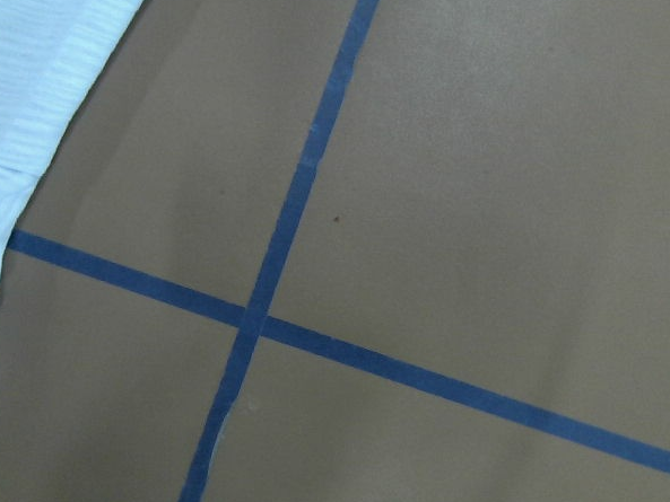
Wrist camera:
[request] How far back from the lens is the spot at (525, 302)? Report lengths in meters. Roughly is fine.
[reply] approximately 0.24 m
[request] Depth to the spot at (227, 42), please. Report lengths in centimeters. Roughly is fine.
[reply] approximately 25 cm
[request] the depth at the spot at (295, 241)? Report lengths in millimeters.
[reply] approximately 243 mm
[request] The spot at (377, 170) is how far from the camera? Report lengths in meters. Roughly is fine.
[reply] approximately 0.25 m
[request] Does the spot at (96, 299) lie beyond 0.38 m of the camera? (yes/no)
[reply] no
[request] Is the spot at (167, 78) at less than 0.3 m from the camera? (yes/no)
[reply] yes
